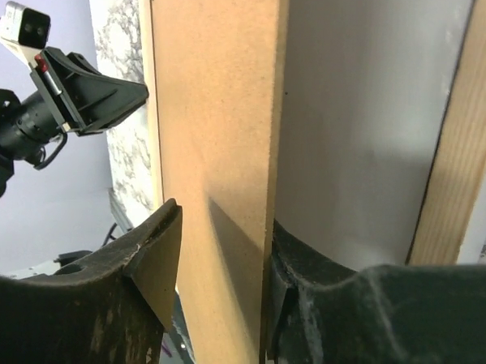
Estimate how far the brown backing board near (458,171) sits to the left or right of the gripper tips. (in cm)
9 cm to the right.
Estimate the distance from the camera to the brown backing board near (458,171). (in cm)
~12 cm.
